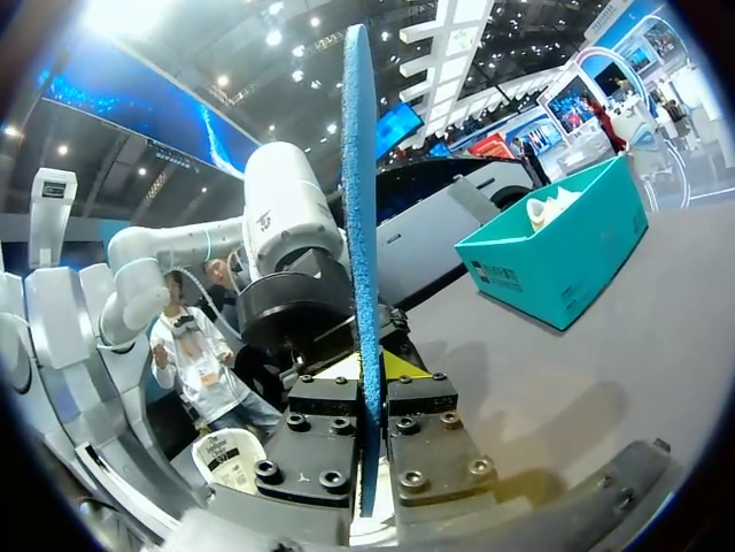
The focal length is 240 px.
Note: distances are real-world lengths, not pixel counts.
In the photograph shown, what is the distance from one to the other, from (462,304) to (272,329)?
21.86 inches

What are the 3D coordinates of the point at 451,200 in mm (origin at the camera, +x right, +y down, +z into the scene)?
(863, -703, 2503)

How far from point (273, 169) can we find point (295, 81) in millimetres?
5883

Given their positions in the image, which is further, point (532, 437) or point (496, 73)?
point (496, 73)

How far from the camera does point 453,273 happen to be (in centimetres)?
257.7

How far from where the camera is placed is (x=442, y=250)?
2560 mm

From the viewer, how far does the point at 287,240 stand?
0.699 feet

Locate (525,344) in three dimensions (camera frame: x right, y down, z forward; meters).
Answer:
(0.217, 0.113, 0.285)

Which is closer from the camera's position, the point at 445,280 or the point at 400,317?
the point at 400,317

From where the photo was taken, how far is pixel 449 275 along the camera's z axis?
2.582m

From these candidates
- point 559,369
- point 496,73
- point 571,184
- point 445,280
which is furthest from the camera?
point 496,73

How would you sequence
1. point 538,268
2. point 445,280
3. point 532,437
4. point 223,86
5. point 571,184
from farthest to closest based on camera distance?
point 223,86 → point 445,280 → point 571,184 → point 538,268 → point 532,437

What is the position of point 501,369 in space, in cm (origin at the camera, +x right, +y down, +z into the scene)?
(17.3, 14.1, 27.4)

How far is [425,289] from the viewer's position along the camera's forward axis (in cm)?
261.5

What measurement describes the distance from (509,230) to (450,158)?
2.224m

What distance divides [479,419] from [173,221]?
24.965 feet

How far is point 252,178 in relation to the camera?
26.1 centimetres

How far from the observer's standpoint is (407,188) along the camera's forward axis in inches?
103.96

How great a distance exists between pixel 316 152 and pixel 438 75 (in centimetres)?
417.9

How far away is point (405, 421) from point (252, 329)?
0.115 m

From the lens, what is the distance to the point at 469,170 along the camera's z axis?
8.151 ft

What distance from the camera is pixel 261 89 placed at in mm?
3955

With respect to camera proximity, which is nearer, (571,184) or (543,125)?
(571,184)
